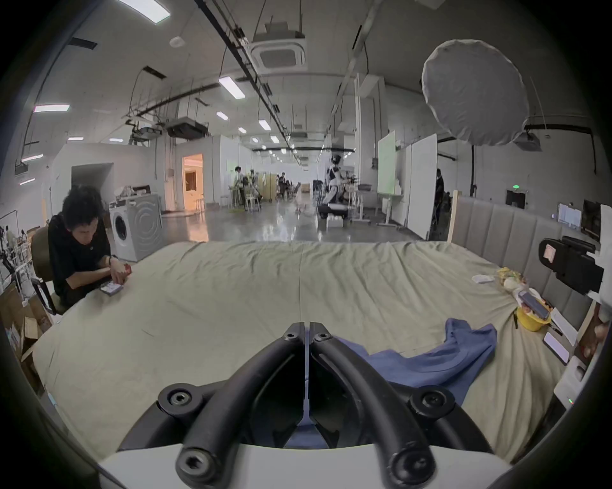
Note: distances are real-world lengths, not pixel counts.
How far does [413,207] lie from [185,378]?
3708 millimetres

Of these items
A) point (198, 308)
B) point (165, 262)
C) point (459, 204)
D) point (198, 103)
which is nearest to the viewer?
point (198, 308)

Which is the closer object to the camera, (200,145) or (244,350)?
(244,350)

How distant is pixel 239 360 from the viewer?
30.1 cm

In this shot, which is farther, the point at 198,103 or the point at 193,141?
the point at 193,141

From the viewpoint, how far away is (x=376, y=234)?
3.095 meters

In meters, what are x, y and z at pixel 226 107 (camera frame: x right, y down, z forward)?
(-3.088, -5.355, 5.280)

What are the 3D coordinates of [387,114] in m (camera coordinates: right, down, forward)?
(2.814, -4.533, 4.798)

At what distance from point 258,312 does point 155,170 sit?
7931 mm

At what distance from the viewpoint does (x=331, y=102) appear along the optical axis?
567.8 cm

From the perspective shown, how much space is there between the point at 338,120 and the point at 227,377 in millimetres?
8157

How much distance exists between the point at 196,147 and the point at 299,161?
4249mm

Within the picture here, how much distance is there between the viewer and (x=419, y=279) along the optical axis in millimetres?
618

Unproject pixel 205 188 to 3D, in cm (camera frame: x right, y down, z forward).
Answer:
(-391.1, -220.4, 613.6)

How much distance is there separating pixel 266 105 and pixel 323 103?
8.420ft

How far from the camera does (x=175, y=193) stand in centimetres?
593.3

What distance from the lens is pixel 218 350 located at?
0.317 metres

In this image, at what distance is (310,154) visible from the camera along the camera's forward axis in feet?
22.323

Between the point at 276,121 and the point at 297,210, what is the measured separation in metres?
4.129

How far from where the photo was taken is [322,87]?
16.066 ft

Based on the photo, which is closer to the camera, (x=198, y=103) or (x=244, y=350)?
(x=244, y=350)

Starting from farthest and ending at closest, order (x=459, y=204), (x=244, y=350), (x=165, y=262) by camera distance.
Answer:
(x=459, y=204)
(x=165, y=262)
(x=244, y=350)

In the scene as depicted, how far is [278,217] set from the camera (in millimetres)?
4575
